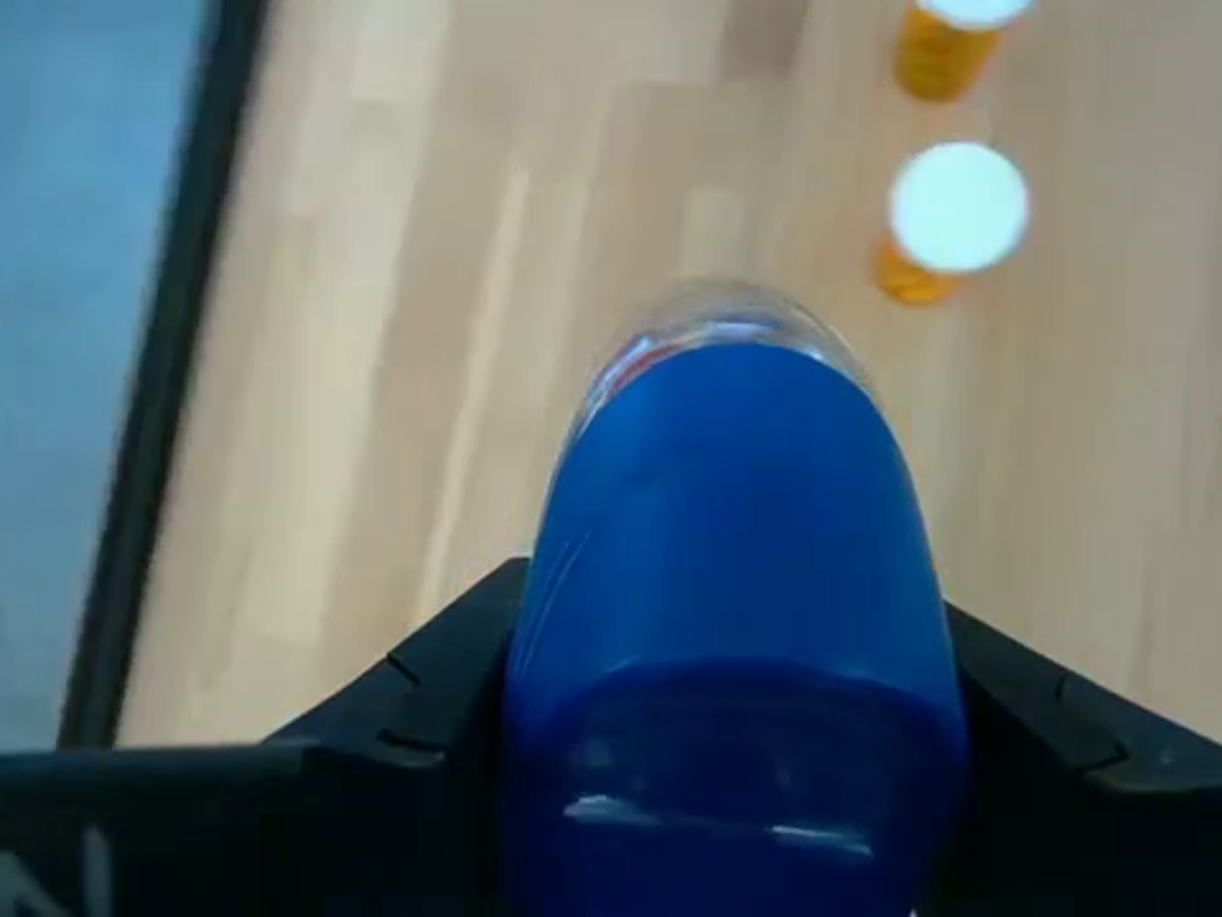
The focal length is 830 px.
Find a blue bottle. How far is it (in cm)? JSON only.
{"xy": [737, 724], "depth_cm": 5.9}
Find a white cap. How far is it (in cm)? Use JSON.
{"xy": [958, 202], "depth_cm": 28.4}
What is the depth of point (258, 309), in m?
0.432
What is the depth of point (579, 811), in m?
0.063
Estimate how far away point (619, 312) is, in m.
0.410
